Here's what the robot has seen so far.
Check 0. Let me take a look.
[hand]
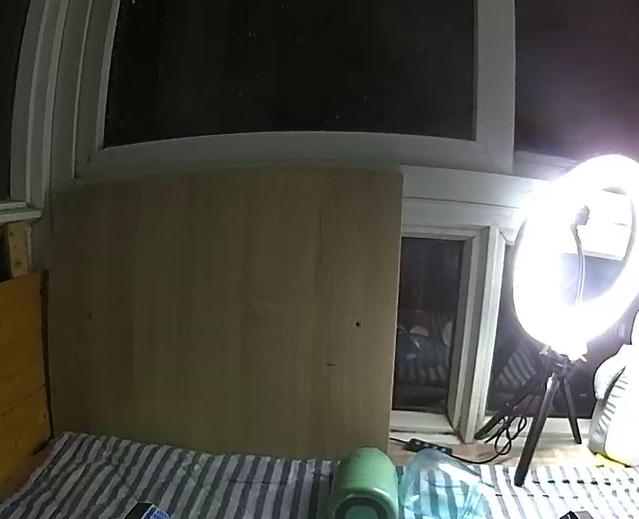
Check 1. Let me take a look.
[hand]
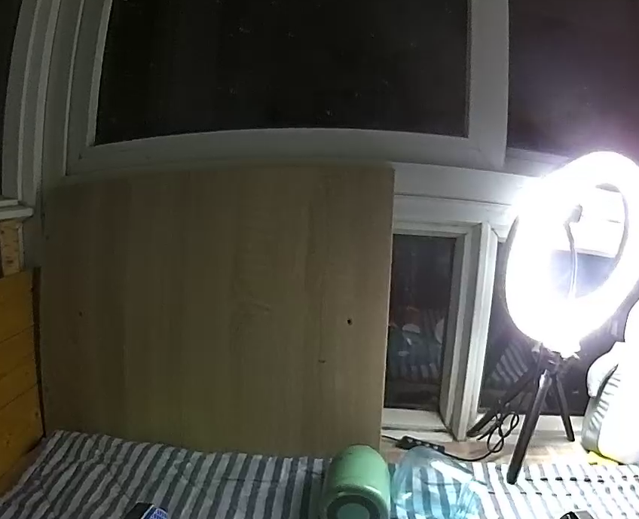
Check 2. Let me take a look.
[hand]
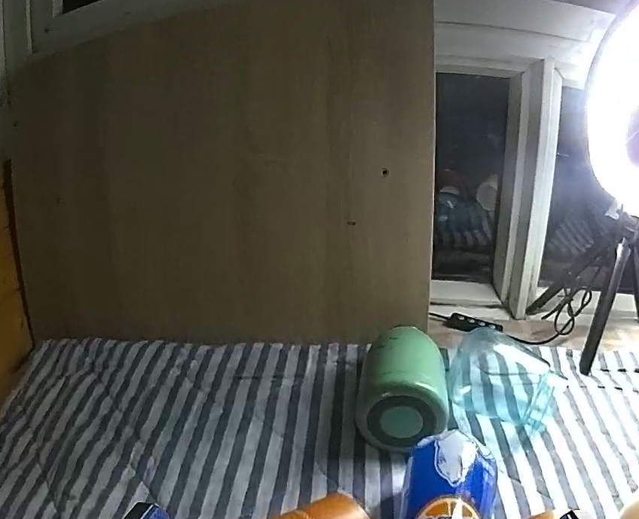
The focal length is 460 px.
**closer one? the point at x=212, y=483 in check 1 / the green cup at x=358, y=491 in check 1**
the green cup at x=358, y=491 in check 1

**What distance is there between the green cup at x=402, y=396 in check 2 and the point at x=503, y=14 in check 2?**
around 42.8 cm

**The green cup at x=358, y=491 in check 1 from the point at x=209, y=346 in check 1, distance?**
around 30.0 cm

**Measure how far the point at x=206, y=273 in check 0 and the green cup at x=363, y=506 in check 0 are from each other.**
around 38.1 cm

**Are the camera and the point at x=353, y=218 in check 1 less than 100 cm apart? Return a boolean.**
true

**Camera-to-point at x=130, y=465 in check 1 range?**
around 55.4 cm

